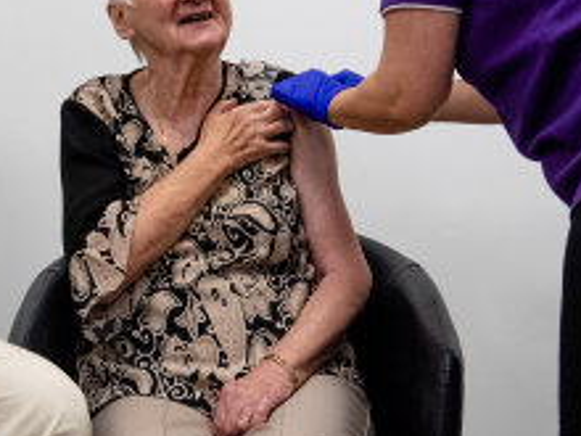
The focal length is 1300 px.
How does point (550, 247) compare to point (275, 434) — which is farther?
point (550, 247)

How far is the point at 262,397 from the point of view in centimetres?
178

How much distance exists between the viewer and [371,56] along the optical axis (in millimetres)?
2697

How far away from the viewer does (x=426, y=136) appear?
267cm

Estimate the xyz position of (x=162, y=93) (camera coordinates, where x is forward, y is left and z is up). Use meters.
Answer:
(2.01, 0.20, 0.19)

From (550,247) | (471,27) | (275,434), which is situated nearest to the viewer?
(471,27)

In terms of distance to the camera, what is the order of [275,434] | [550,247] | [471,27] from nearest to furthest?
[471,27] → [275,434] → [550,247]

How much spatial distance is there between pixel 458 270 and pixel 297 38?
1.94 ft

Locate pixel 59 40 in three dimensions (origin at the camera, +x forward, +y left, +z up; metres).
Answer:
(2.56, 0.46, 0.35)

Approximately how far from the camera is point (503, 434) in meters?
2.65

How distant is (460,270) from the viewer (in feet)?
8.75

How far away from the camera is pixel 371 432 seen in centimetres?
184

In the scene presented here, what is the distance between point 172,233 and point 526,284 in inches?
38.5

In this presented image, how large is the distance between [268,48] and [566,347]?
5.04 ft

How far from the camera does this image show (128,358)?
1.88m

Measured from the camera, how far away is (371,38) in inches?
106

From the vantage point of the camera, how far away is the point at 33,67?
2.48 metres

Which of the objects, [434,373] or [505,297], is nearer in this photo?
[434,373]

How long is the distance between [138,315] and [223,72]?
1.39 feet

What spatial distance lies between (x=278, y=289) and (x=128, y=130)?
0.33 meters

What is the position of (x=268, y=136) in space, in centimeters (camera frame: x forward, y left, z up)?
(192, 3, 12)

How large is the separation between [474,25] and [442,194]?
123 cm

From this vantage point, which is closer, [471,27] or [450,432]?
[471,27]
